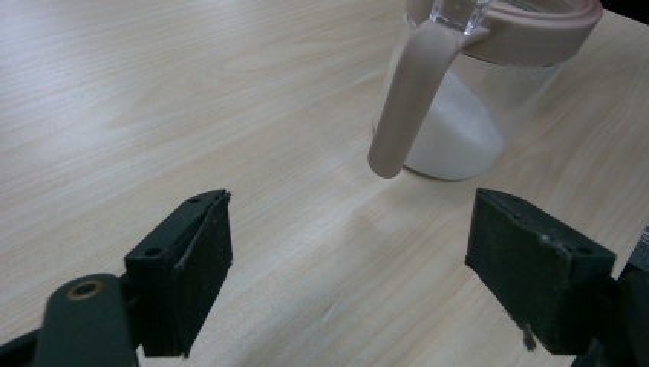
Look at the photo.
Not the pixel distance, the real one: how far is the jar at (x=467, y=98) from pixel (x=158, y=216)? -> 15.7 centimeters
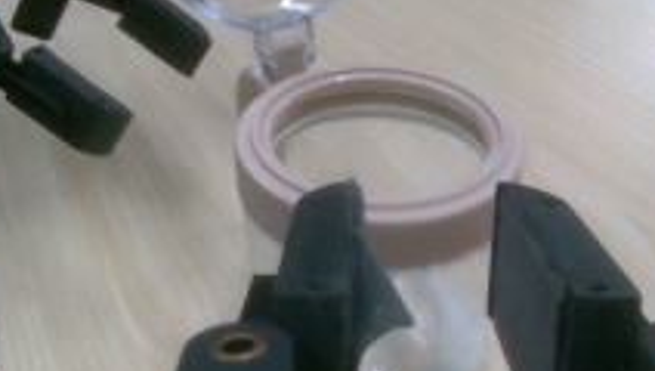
Not the pixel distance, the real one: how far is pixel (x=168, y=205) from pixel (x=427, y=23)? -> 24.3 centimeters
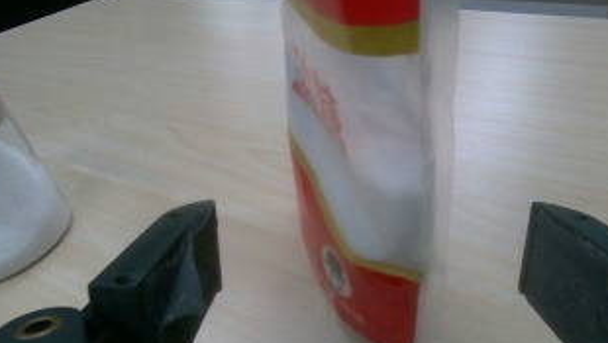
Not the pixel distance, the real one: how far is pixel (x=48, y=30) from the bag at (x=367, y=157)? -> 65.9 centimeters
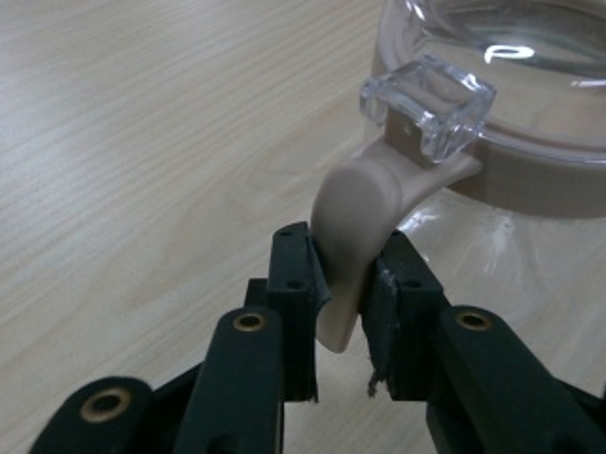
Not the pixel distance, the real one: how far is pixel (x=425, y=167) from pixel (x=10, y=178)? -> 20.7 centimeters
